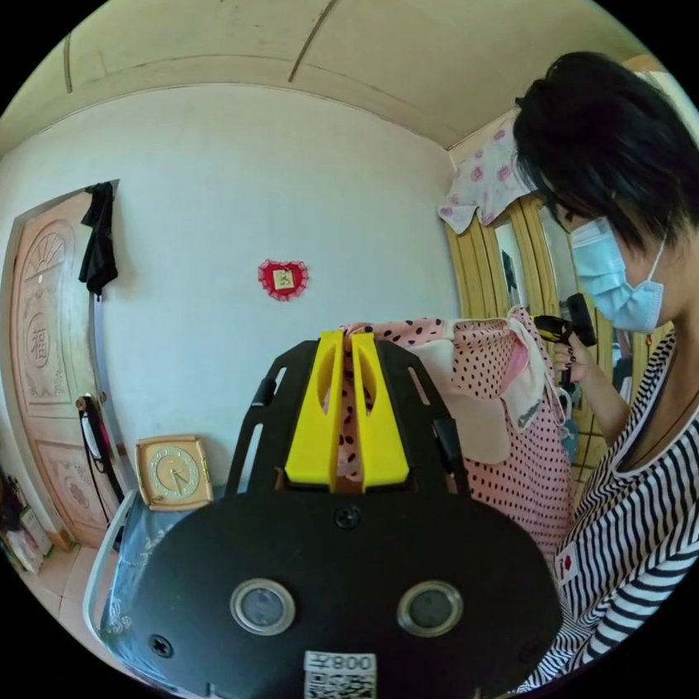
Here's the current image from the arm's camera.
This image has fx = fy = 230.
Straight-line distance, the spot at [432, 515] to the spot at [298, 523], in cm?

about 3.3 cm

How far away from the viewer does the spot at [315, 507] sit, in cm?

about 5.1 cm

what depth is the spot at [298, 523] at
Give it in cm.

about 4.7 cm

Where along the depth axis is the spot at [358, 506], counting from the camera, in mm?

about 51 mm

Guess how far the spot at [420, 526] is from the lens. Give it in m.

about 0.047 m

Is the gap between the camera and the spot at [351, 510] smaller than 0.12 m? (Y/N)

Y

